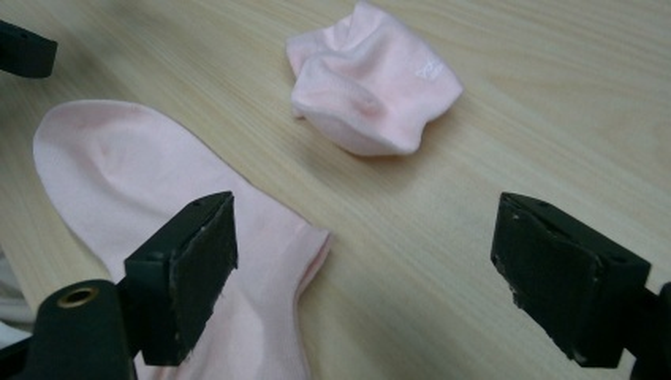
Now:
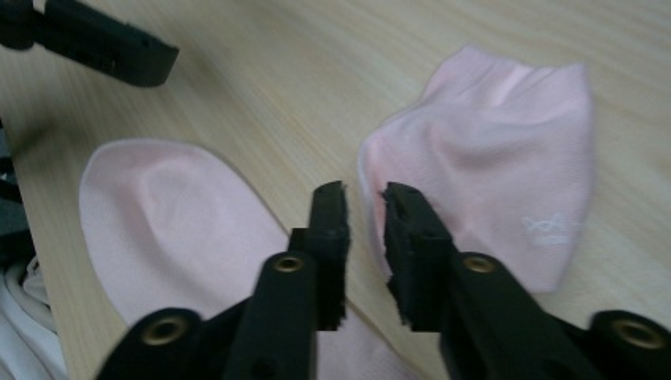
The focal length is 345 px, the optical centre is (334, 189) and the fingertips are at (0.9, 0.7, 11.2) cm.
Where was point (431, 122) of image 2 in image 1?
[323, 59]
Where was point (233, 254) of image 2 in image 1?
[179, 182]
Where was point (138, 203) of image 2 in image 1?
[90, 158]
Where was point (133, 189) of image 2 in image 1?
[85, 146]
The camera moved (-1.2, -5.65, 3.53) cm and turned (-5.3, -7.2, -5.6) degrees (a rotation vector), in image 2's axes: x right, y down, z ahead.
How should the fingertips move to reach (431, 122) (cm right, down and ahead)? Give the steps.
Same point in image 1: (323, 59)
Lens distortion: small
Corrected for the turn = (323, 59) rotated by (5.3, 7.2, 5.6) degrees = (382, 22)
Parallax in y = 22 - 122 = -100 px
Pixels from centre = 22 - 189 = -167 px
Depth = (focal length * move down - pixels from centre * move ahead) / parallax = (345 * (-5.65) - (-167) * 3.53) / (-100) = (-1949.25 - (-589.51)) / (-100) = -1359.74 / (-100) = 13.6 cm
Right of the camera = (x - centre x) * depth / focal length = (431 - 334) * 13.6 / 345 = 3.8 cm
Down from the camera = (y - centre y) * depth / focal length = (122 - 189) * 13.6 / 345 = -2.6 cm
Offset = (right, down, depth) - fingertips = (3.8, -2.6, 13.6) - (0.9, 0.7, 11.2) = (2.9, -3.3, 2.4) cm
Between the fingers? no
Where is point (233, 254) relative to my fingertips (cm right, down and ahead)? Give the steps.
Same point in image 1: (179, 182)
Lens distortion: small
Corrected for the turn = (179, 182) rotated by (5.3, 7.2, 5.6) degrees = (230, 138)
Parallax in y = 138 - 254 = -116 px
Pixels from centre = 138 - 189 = -51 px
Depth = (focal length * move down - pixels from centre * move ahead) / parallax = (345 * (-5.65) - (-51) * 3.53) / (-116) = (-1949.25 - (-180.03)) / (-116) = -1769.22 / (-116) = 15.3 cm
Right of the camera = (x - centre x) * depth / focal length = (233 - 334) * 15.3 / 345 = -4.5 cm
Down from the camera = (y - centre y) * depth / focal length = (254 - 189) * 15.3 / 345 = 2.9 cm
Offset = (right, down, depth) - fingertips = (-4.5, 2.9, 15.3) - (0.9, 0.7, 11.2) = (-5.4, 2.2, 4.1) cm
Between the fingers? no
